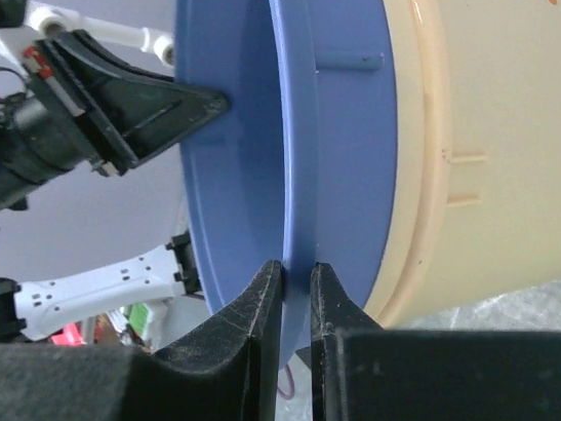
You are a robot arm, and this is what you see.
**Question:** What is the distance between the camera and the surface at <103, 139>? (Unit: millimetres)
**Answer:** About 324 mm.

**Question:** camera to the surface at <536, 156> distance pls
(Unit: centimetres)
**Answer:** About 17.6 cm.

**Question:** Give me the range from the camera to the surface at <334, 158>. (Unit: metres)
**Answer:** About 0.142 m.

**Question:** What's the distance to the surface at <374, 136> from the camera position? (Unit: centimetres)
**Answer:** About 14.8 cm.

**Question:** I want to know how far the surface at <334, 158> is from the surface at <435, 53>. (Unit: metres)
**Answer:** About 0.051 m.

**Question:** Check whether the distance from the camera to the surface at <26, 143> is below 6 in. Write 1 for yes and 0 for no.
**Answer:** 0

